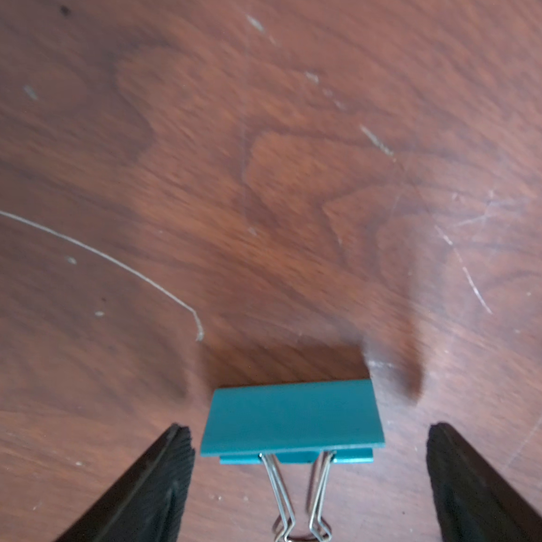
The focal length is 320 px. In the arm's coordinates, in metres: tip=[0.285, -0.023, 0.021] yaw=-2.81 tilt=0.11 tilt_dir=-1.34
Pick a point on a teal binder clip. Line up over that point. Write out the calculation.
Teal binder clip: pixel (296, 423)
Where the gripper would land: (313, 410)
Offset right in the image ≈ -0.005 m
Offset up in the image ≈ 0.009 m (measured in the arm's xy plane; from this camera angle, the point appears below the landing spot)
Image right, in the arm's axes = (cos(yaw), sin(yaw)) = (cos(-2.81), sin(-2.81)) = (-0.946, -0.326)
Image up, in the arm's axes = (-sin(yaw), cos(yaw)) = (0.326, -0.946)
Move = offset right × image right + offset up × image up = -0.005 × (-0.946, -0.326) + 0.009 × (0.326, -0.946) = (0.008, -0.007) m
New position = tip + move = (0.285, -0.023) + (0.008, -0.007) = (0.293, -0.030) m
Length of the move = √(0.008² + (-0.007)²) = 0.011 m
Lined up before moving (within 0.02 m)? 0.011 < 0.02, so yes
